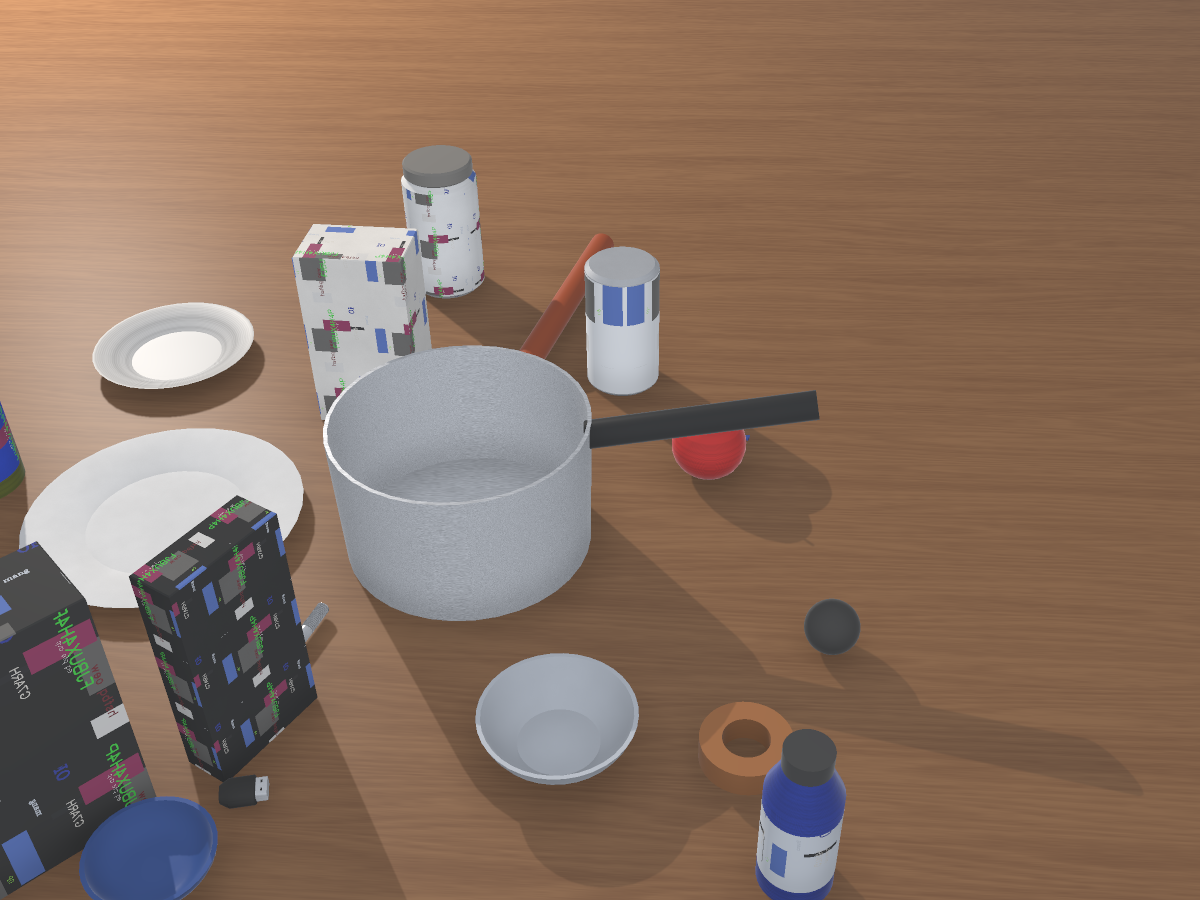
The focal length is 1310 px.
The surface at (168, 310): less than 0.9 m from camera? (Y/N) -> N.
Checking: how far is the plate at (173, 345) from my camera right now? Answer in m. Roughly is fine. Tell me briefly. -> Somewhere near 1.3 m.
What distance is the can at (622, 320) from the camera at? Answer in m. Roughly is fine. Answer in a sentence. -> Its depth is about 1.1 m.
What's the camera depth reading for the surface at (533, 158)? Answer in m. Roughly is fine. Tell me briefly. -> Estimated at 1.6 m.
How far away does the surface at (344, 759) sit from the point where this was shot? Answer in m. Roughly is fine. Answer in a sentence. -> That's 0.9 m.
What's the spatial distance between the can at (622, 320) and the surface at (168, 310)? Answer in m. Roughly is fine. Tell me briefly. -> About 0.5 m.
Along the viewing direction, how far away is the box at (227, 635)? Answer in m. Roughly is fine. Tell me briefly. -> Estimated at 0.8 m.
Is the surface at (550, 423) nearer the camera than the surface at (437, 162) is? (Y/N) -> Y.
